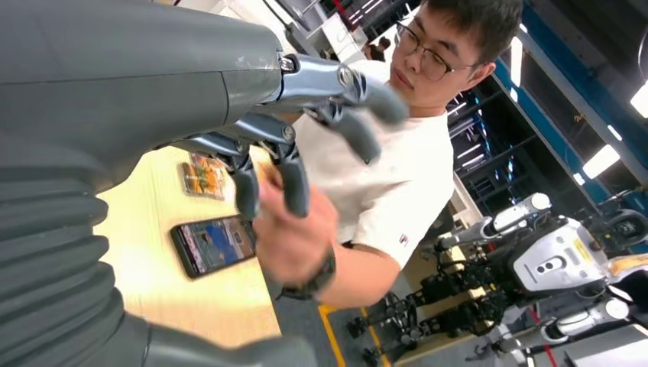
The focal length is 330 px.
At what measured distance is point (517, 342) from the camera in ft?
5.492

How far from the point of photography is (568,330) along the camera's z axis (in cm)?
153.2
